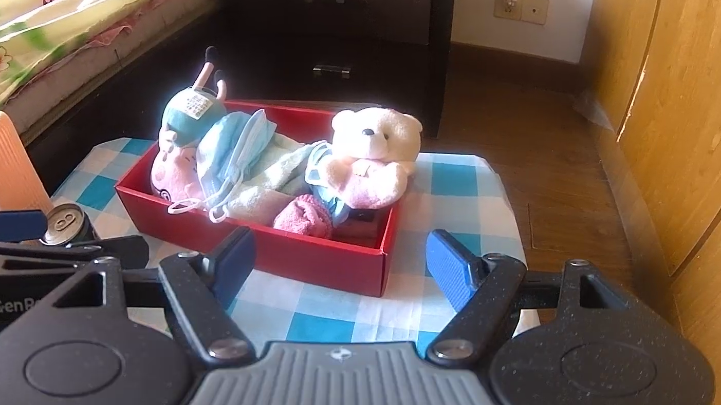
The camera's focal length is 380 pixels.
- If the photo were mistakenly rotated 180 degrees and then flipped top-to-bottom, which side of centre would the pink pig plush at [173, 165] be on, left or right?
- right
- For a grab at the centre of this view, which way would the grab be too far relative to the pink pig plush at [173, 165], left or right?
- right
